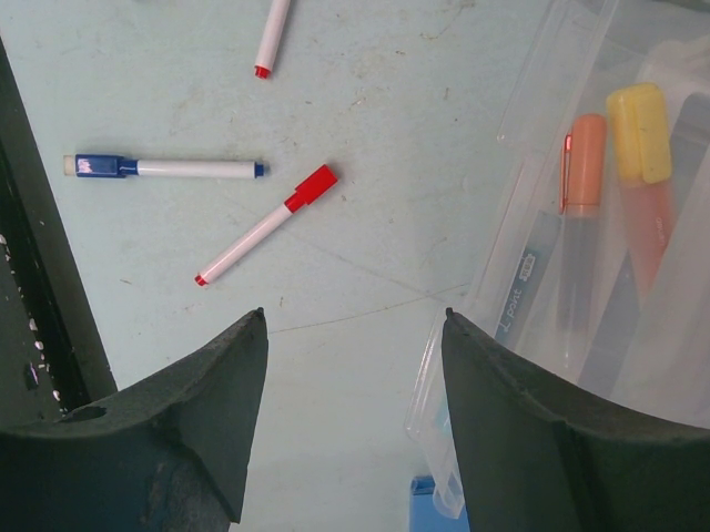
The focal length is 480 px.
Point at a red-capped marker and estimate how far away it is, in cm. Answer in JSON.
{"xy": [321, 182], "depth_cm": 28.4}
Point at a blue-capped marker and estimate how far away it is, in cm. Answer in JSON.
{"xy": [85, 165], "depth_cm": 26.9}
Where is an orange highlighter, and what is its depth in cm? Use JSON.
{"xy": [637, 102], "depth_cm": 21.3}
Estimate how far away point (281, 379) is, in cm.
31.3
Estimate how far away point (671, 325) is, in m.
0.182
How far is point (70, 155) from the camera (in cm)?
27.6
